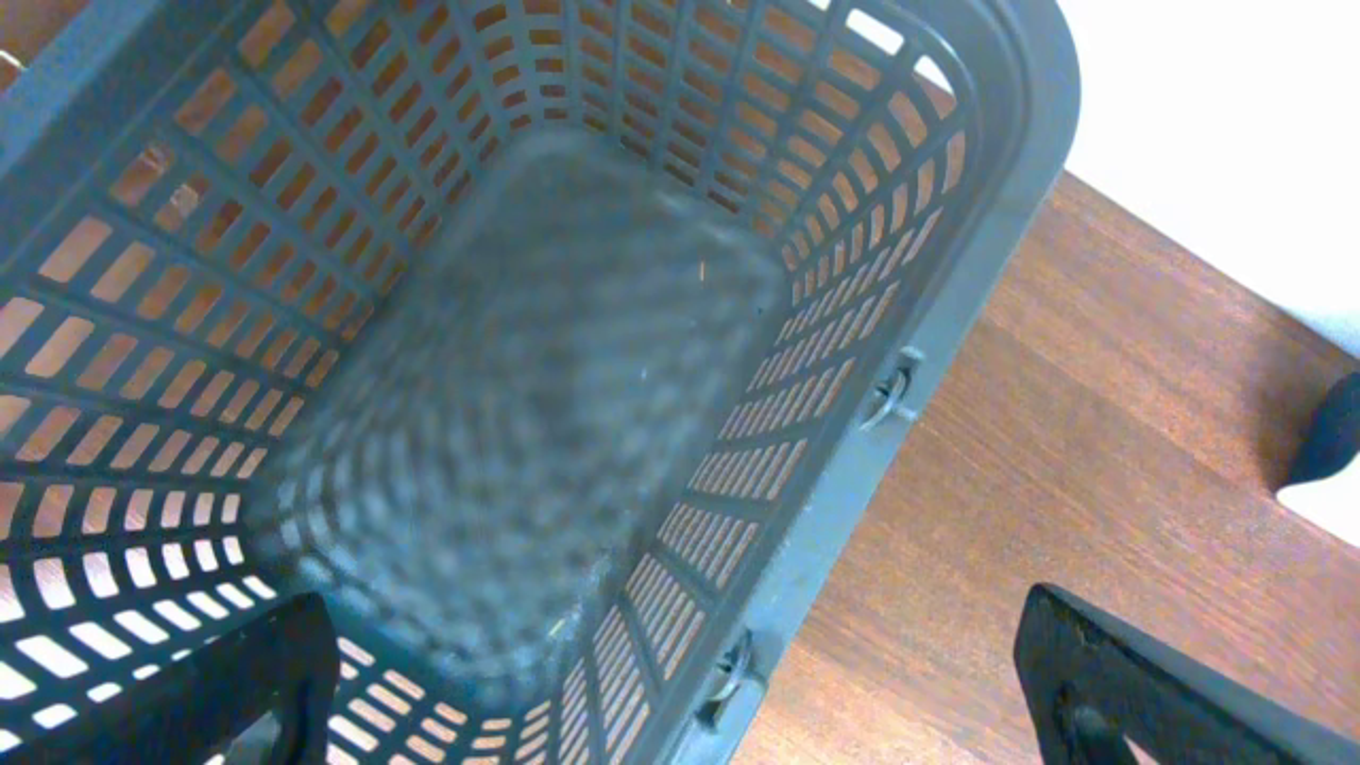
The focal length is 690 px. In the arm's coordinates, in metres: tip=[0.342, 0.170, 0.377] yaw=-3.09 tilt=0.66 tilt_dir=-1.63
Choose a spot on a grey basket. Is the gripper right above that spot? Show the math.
Grey basket: at (999, 128)
Going straight down, the gripper lands at: (635, 546)
Gap right in the picture: about 0.120 m
Gap up in the picture: about 0.151 m
Picture right, in the arm's axes = (cos(yaw), sin(yaw)) = (cos(-3.09), sin(-3.09)) = (-0.999, -0.052)
Picture up, in the arm's axes = (-sin(yaw), cos(yaw)) = (0.052, -0.999)
Move = gap right * picture right + gap up * picture up = 0.120 * (-0.999, -0.052) + 0.151 * (0.052, -0.999) = (-0.112, -0.157) m
Goal = tip + move = (0.342, 0.170) + (-0.112, -0.157) = (0.230, 0.013) m
Length of the move = sqrt((-0.112)^2 + (-0.157)^2) = 0.193 m
Lined up (within 0.02 m)? 0.193 >= 0.02, so no
